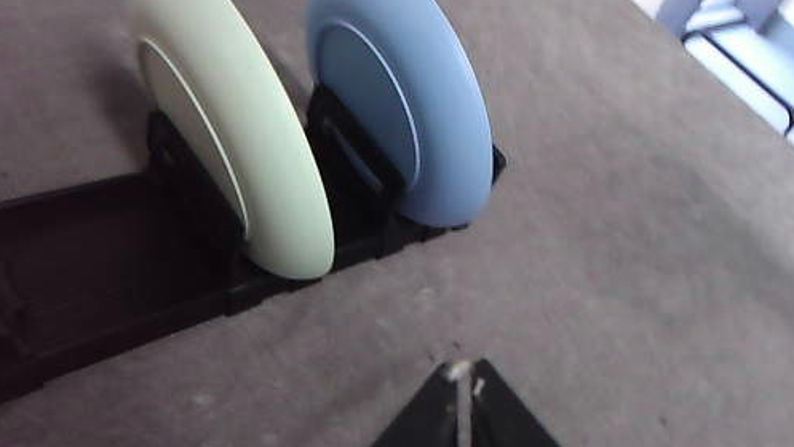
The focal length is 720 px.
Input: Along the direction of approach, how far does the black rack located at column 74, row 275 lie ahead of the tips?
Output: Looks like 28.0 cm.
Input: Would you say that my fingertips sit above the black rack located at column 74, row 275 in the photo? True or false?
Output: False.
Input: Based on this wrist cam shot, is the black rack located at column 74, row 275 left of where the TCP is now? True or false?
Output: true
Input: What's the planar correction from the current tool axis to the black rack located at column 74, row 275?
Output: It's 22.9 cm left and 11.3 cm down in the gripper's frame.
